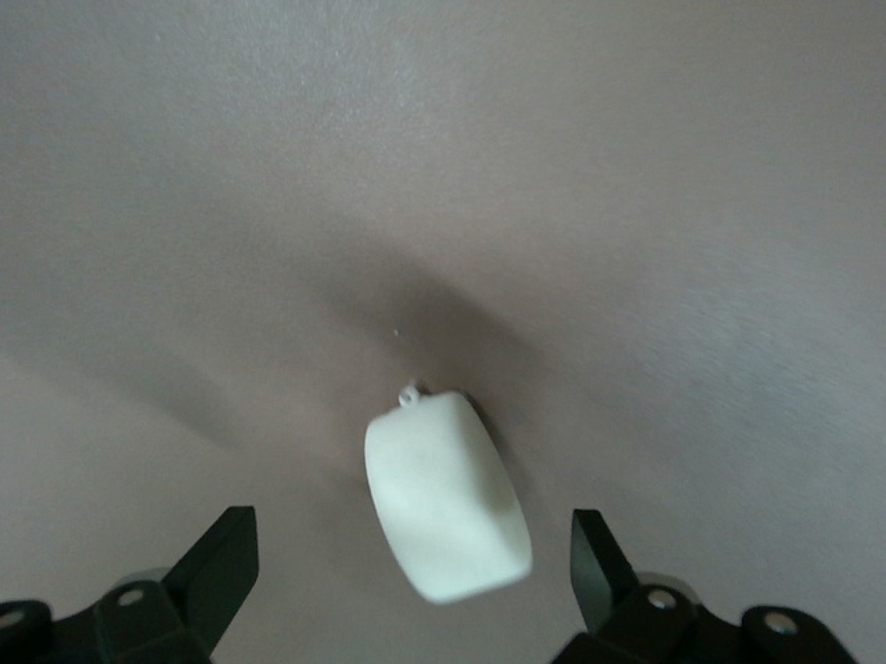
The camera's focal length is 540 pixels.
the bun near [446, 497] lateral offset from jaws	1.0 centimetres to the right
